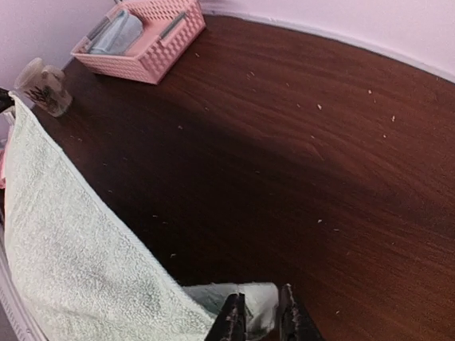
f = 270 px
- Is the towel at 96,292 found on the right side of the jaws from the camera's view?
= nope
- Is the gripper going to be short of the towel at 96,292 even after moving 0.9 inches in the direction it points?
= yep
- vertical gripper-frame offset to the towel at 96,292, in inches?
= 2.8 down
